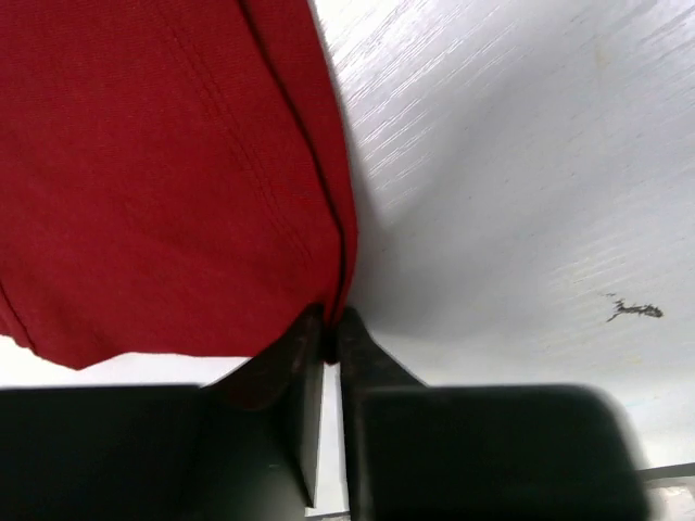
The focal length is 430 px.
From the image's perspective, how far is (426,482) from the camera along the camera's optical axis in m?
0.030

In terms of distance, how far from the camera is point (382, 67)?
96 mm

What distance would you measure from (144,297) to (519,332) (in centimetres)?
13.5

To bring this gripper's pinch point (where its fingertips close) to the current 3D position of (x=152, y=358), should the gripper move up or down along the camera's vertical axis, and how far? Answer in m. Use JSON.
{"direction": "down", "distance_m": 0.027}

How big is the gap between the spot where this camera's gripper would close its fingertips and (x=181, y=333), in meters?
0.065

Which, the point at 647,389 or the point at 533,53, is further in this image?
the point at 647,389

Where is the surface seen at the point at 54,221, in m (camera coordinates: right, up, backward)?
(-0.106, 0.016, -0.150)

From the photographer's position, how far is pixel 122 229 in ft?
0.471

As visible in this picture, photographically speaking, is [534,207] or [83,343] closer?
[534,207]

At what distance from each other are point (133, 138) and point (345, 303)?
81 mm

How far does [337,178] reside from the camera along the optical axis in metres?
0.112

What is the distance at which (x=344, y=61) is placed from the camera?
0.097 metres

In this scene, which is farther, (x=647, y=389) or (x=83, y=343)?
(x=83, y=343)

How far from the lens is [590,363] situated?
0.423ft

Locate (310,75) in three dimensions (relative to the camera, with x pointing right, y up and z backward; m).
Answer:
(-0.009, 0.044, -0.098)

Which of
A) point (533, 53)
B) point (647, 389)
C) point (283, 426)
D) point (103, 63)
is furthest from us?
point (647, 389)

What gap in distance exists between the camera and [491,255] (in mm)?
117

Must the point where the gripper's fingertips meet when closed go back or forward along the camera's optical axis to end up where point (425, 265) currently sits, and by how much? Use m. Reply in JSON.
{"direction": "back", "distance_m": 0.024}

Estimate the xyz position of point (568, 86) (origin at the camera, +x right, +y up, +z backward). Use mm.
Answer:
(45, 38, -88)

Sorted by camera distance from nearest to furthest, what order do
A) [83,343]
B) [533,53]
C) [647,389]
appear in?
[533,53]
[647,389]
[83,343]

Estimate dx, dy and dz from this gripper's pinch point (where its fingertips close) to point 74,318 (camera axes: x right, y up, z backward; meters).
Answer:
(-0.116, -0.007, -0.036)

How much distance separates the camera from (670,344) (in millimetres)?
117

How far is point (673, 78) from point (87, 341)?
0.225 meters

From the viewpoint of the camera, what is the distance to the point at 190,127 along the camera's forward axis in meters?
0.113

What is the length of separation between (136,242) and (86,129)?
0.130ft

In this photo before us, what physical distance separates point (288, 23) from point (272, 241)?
5.9cm

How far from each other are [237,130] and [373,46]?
0.133 feet
